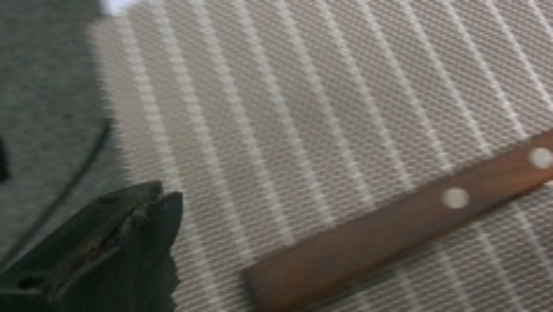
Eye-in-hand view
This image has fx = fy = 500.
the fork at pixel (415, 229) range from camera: 5.1 inches.
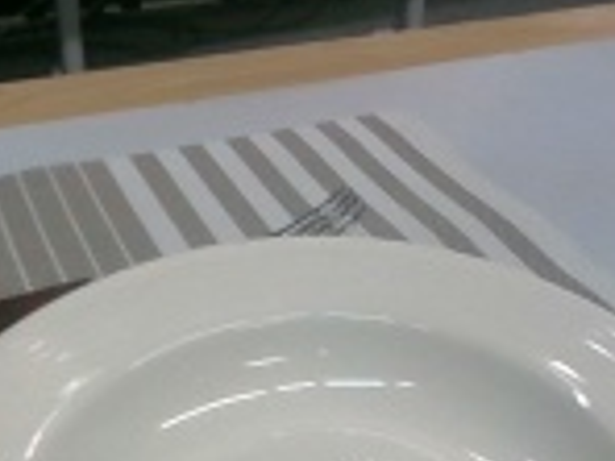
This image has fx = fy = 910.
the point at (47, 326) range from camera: 9.8 inches.
